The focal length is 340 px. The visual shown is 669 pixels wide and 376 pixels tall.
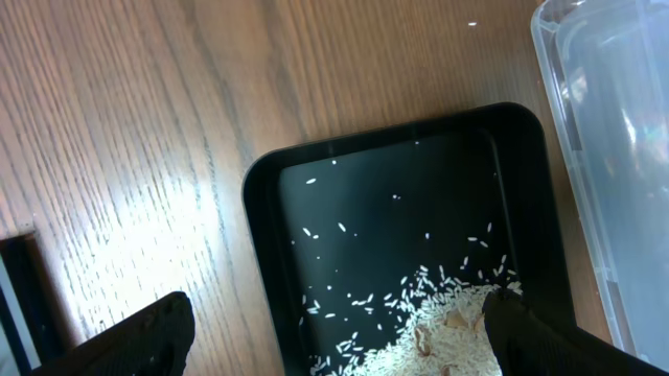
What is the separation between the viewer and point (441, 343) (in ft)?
0.800

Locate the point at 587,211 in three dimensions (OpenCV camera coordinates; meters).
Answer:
(0.189, 0.017, 0.254)

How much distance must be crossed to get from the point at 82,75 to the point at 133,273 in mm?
134

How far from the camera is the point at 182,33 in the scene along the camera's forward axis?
0.223 m

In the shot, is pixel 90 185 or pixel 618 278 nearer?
pixel 90 185

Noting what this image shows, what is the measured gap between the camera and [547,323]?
0.226 ft

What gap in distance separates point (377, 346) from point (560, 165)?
0.190 metres

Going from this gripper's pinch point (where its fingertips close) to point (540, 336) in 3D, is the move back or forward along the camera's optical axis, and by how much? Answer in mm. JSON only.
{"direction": "back", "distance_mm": 26}

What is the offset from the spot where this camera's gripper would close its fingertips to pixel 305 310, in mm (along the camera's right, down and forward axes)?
(-21, 52, 142)

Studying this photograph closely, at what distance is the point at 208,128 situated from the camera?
0.228 meters

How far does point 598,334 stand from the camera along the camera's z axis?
26.3cm

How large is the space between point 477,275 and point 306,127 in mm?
163

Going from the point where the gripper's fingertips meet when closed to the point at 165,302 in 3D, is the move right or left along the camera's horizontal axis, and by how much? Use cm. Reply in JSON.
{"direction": "left", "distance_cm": 4.2}

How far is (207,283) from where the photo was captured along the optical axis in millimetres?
232

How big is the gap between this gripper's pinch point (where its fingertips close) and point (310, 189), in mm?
143

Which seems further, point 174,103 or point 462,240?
point 462,240

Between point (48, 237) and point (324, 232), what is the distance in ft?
0.597

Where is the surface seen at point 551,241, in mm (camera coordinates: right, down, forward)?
(140, 35, 221)

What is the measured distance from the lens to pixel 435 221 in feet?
0.797

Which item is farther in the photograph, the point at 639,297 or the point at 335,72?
the point at 639,297

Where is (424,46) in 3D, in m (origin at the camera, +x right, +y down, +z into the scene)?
(0.062, -0.101, 0.240)

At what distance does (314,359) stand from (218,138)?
0.168 m

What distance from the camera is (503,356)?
85 millimetres

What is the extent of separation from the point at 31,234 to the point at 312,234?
0.183m

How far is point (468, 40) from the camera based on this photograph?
0.797 feet
